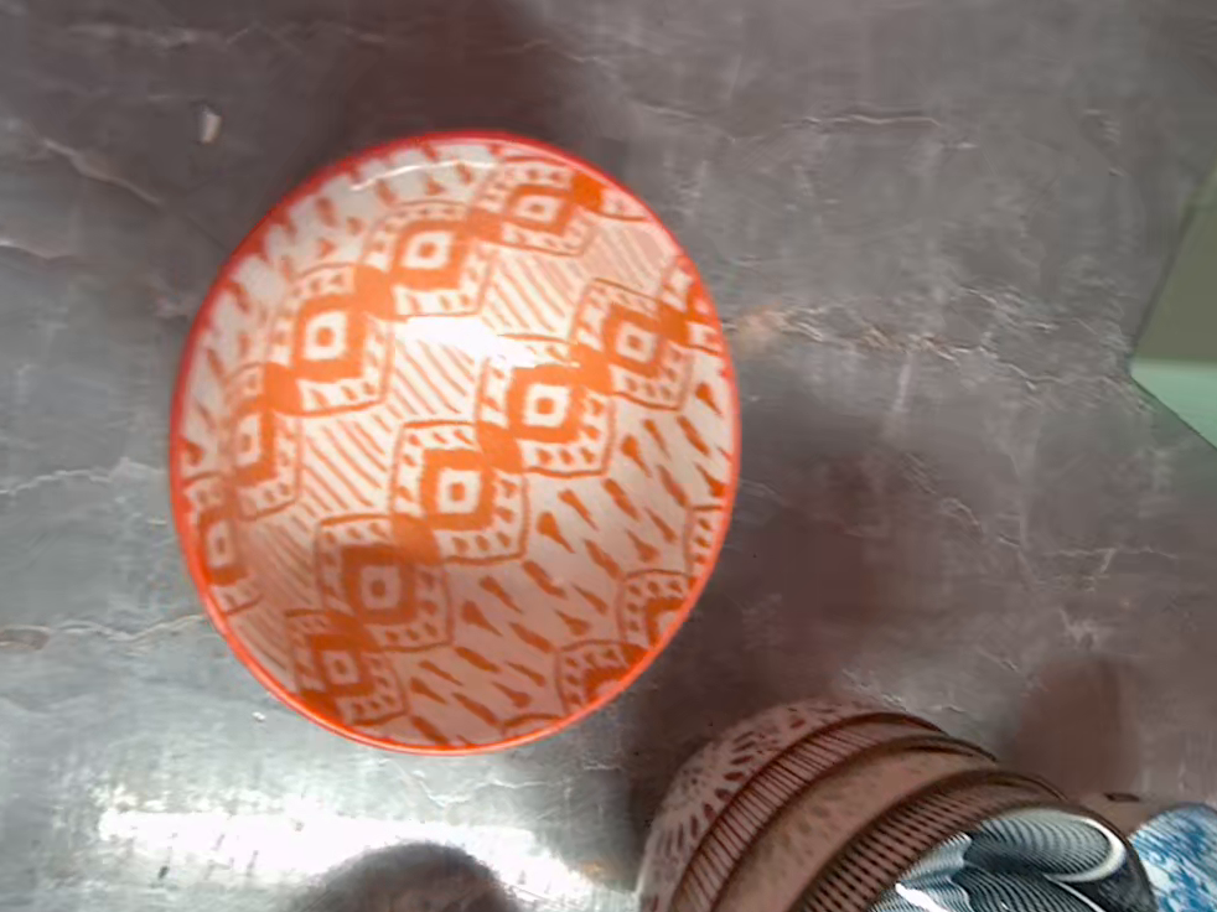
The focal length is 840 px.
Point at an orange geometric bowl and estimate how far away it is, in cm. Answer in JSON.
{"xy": [455, 412], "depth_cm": 21.3}
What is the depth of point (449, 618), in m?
0.208
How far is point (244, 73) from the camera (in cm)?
18.8
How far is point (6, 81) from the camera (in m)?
0.170
